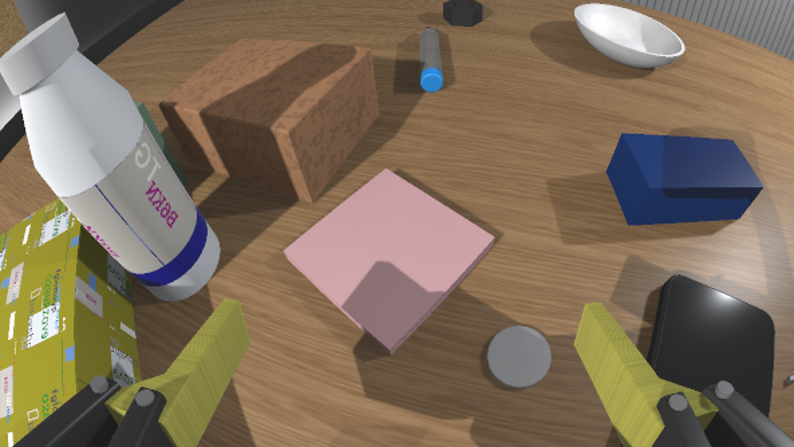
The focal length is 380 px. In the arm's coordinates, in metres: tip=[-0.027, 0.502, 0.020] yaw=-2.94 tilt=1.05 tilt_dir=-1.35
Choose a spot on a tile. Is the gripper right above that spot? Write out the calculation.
Tile: pixel (388, 257)
Spot straight below the gripper: (417, 369)
Gap right in the image ≈ -0.011 m
Gap up in the image ≈ 0.047 m
Image right, in the arm's axes = (cos(yaw), sin(yaw)) = (cos(-2.94), sin(-2.94)) = (-0.980, -0.200)
Image up, in the arm's axes = (-sin(yaw), cos(yaw)) = (0.200, -0.980)
Move = gap right · image right + gap up · image up = -0.011 · (-0.980, -0.200) + 0.047 · (0.200, -0.980) = (0.020, -0.044) m
Goal = tip + move = (-0.027, 0.502) + (0.020, -0.044) = (-0.007, 0.458) m
Distance to move = √(0.020² + (-0.044)²) = 0.048 m
Lined up (within 0.02 m)? 0.048 ≥ 0.02, so no
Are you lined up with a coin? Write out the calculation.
Coin: pixel (518, 356)
Spot straight below the gripper: (417, 369)
Gap right in the image ≈ 0.039 m
Gap up in the image ≈ 0.002 m
Image right, in the arm's axes = (cos(yaw), sin(yaw)) = (cos(-2.94), sin(-2.94)) = (-0.980, -0.200)
Image up, in the arm's axes = (-sin(yaw), cos(yaw)) = (0.200, -0.980)
Move = gap right · image right + gap up · image up = 0.039 · (-0.980, -0.200) + 0.002 · (0.200, -0.980) = (-0.038, -0.010) m
Goal = tip + move = (-0.027, 0.502) + (-0.038, -0.010) = (-0.065, 0.492) m
Distance to move = √((-0.038)² + (-0.010)²) = 0.039 m
Lined up (within 0.02 m)? 0.039 ≥ 0.02, so no
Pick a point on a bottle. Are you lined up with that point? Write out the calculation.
Bottle: pixel (107, 163)
Spot straight below the gripper: (417, 369)
Gap right in the image ≈ -0.101 m
Gap up in the image ≈ 0.035 m
Image right, in the arm's axes = (cos(yaw), sin(yaw)) = (cos(-2.94), sin(-2.94)) = (-0.980, -0.200)
Image up, in the arm's axes = (-sin(yaw), cos(yaw)) = (0.200, -0.980)
Move = gap right · image right + gap up · image up = -0.101 · (-0.980, -0.200) + 0.035 · (0.200, -0.980) = (0.106, -0.014) m
Goal = tip + move = (-0.027, 0.502) + (0.106, -0.014) = (0.079, 0.488) m
Distance to move = √(0.106² + (-0.014)²) = 0.107 m
Lined up (within 0.02 m)? 0.107 ≥ 0.02, so no
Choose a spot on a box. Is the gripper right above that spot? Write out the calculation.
Box: pixel (276, 113)
Spot straight below the gripper: (417, 369)
Gap right in the image ≈ -0.062 m
Gap up in the image ≈ 0.098 m
Image right, in the arm's axes = (cos(yaw), sin(yaw)) = (cos(-2.94), sin(-2.94)) = (-0.980, -0.200)
Image up, in the arm's axes = (-sin(yaw), cos(yaw)) = (0.200, -0.980)
Move = gap right · image right + gap up · image up = -0.062 · (-0.980, -0.200) + 0.098 · (0.200, -0.980) = (0.080, -0.084) m
Goal = tip + move = (-0.027, 0.502) + (0.080, -0.084) = (0.053, 0.418) m
Distance to move = √(0.080² + (-0.084)²) = 0.116 m
Lined up (within 0.02 m)? 0.116 ≥ 0.02, so no
